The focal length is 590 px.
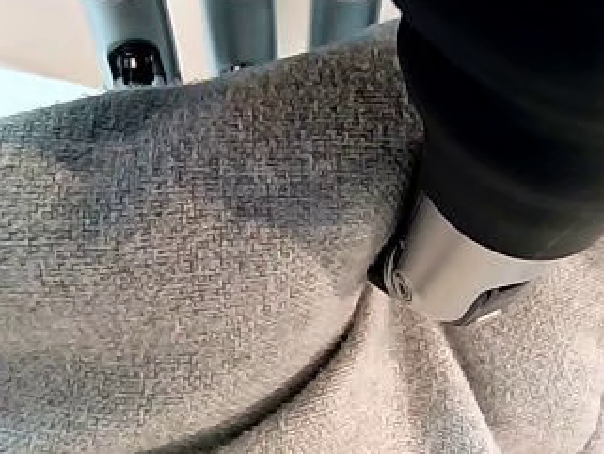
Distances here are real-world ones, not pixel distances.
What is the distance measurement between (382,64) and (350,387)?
0.051 meters

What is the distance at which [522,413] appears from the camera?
121 millimetres

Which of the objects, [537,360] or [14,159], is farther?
[537,360]

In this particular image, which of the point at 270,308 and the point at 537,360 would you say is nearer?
the point at 270,308

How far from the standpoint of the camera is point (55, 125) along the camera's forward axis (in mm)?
78

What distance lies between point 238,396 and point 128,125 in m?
0.042

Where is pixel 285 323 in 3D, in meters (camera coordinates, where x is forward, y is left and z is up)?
(0.082, 0.002, -0.014)

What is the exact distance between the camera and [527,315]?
4.61 inches

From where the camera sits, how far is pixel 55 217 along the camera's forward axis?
75 mm

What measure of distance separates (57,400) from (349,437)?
0.046 meters

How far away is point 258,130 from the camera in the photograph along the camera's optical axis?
0.251 feet

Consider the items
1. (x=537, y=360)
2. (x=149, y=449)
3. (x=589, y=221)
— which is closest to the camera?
(x=589, y=221)

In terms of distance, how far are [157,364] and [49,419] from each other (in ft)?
0.061

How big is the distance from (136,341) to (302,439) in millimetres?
31

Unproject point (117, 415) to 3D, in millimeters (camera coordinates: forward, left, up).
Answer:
(84, 26, -27)

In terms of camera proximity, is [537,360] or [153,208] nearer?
[153,208]

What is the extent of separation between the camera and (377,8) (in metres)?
0.137

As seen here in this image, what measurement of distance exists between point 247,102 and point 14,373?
5.0 centimetres

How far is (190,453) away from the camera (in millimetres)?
90

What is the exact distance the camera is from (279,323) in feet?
0.269

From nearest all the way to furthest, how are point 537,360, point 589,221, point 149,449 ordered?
point 589,221 < point 149,449 < point 537,360

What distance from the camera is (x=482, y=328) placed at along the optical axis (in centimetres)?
11.6

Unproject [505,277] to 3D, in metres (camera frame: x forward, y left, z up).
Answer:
(0.078, -0.027, -0.007)
